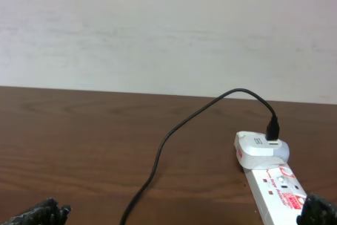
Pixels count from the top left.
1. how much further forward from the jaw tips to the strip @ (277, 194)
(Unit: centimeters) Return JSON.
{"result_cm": 17.5}
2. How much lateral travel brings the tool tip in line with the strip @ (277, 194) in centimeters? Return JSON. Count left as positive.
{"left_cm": -13.0}
